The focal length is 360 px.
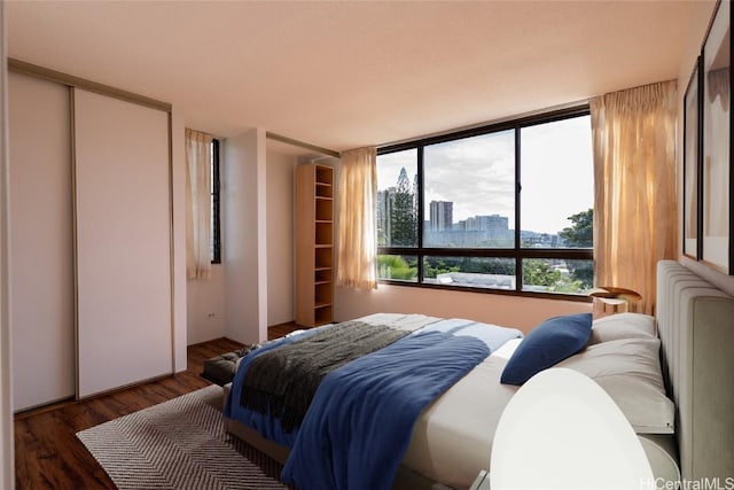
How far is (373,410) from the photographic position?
156 centimetres

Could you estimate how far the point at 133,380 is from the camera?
9.85 feet

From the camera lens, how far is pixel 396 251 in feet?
15.3

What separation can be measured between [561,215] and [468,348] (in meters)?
1.95

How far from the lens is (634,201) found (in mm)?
2855

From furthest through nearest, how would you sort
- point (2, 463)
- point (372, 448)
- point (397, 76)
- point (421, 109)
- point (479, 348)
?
1. point (421, 109)
2. point (397, 76)
3. point (479, 348)
4. point (372, 448)
5. point (2, 463)

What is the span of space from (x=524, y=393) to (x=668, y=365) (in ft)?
3.50

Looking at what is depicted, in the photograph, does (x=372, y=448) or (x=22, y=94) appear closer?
(x=372, y=448)

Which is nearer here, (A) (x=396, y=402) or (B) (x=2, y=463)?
(B) (x=2, y=463)

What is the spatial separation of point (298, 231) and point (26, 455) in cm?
347

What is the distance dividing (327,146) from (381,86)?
78.1 inches

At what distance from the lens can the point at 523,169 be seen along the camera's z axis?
3.61 metres

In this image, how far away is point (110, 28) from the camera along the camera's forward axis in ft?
6.75

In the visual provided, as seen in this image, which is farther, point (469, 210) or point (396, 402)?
point (469, 210)

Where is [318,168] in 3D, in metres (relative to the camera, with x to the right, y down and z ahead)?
(-0.68, -1.07, 4.98)

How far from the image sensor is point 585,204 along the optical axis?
324cm

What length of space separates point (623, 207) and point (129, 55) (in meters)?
3.82

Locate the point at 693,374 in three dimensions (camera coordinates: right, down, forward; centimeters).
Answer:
(83, 33, 91)

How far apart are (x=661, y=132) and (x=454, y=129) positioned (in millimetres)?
1825

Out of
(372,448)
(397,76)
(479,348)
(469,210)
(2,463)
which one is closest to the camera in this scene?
(2,463)

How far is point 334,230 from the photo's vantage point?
523cm

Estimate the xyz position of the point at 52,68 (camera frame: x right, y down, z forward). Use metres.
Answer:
(-2.24, -1.26, 2.54)

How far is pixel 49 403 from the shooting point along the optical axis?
8.61ft
